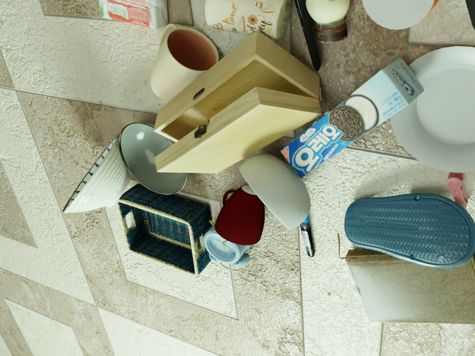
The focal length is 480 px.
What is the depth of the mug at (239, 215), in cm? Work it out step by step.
Edges: (244, 185), (243, 245)
Actual size: about 10.9 cm
Apparent size = sqrt((244 - 243)^2 + (245 - 185)^2) = 60 px
Distance = focal length * actual size / apparent size = 480 * 10.9 / 60 = 87.2 cm
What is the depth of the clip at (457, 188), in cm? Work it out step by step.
Edges: (457, 172), (463, 207)
Actual size: about 5.0 cm
Apparent size = sqrt((463 - 457)^2 + (207 - 172)^2) = 36 px
Distance = focal length * actual size / apparent size = 480 * 5.0 / 36 = 66.7 cm
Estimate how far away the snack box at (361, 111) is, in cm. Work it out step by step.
Edges: (287, 161), (413, 73)
Actual size: about 21.5 cm
Apparent size = sqrt((413 - 287)^2 + (161 - 73)^2) = 154 px
Distance = focal length * actual size / apparent size = 480 * 21.5 / 154 = 67.0 cm
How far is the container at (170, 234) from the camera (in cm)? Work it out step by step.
Edges: (119, 199), (210, 228)
Actual size: about 19.7 cm
Apparent size = sqrt((210 - 119)^2 + (228 - 199)^2) = 96 px
Distance = focal length * actual size / apparent size = 480 * 19.7 / 96 = 98.5 cm
